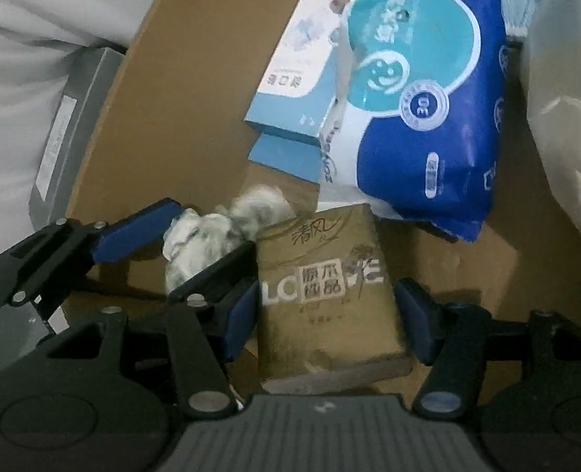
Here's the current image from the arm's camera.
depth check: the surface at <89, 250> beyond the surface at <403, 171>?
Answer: yes
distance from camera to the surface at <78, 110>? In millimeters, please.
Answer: 964
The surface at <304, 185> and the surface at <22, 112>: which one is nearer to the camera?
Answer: surface at <304, 185>
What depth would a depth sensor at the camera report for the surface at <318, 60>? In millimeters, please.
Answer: 222
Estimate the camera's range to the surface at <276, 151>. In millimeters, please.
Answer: 239
